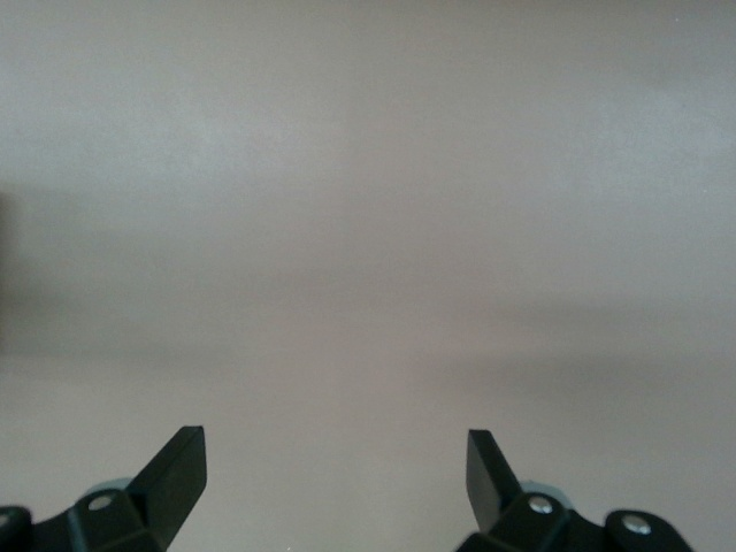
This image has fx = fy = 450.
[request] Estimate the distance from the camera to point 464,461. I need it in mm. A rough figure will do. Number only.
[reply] 580
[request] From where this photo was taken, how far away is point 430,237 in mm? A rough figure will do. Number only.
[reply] 537
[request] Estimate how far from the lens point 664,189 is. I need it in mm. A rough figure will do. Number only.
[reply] 518
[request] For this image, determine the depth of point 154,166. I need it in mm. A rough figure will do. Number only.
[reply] 535
